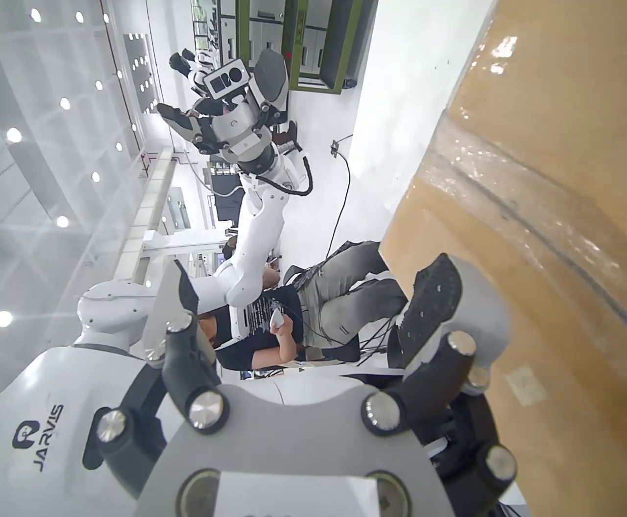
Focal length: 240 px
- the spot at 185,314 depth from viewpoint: 8.6 centimetres
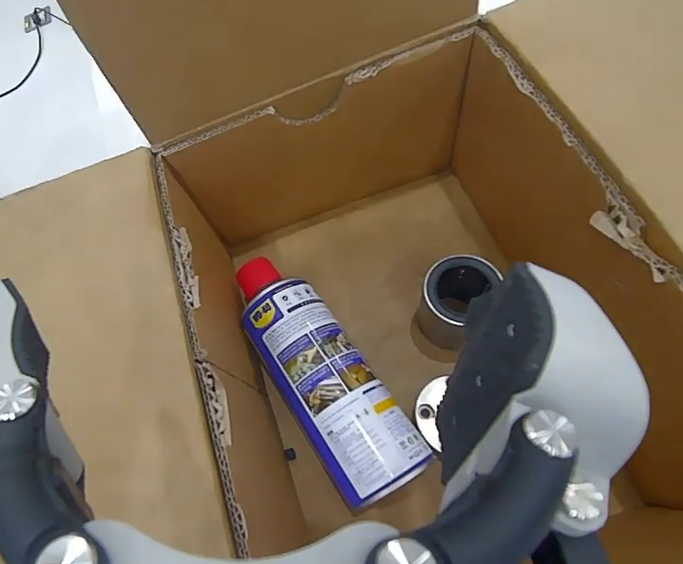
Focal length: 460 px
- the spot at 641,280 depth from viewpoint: 25.1 centimetres
